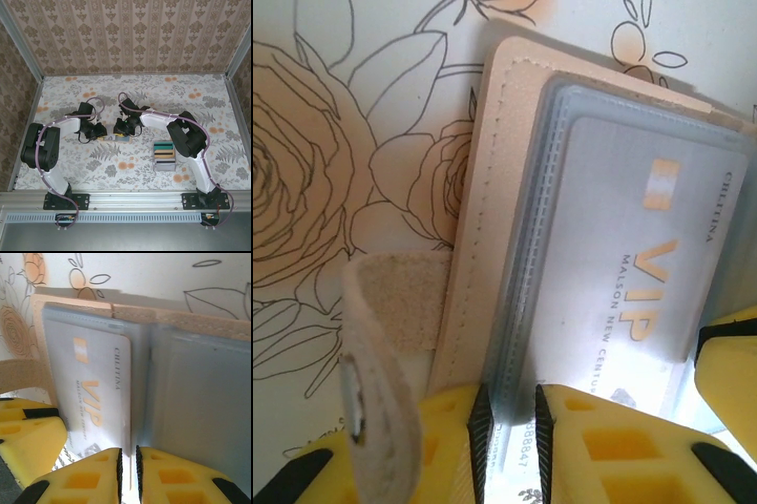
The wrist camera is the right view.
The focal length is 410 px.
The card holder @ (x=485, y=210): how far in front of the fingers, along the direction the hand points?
0.6 centimetres
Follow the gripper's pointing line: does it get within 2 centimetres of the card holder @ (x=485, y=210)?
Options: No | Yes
No
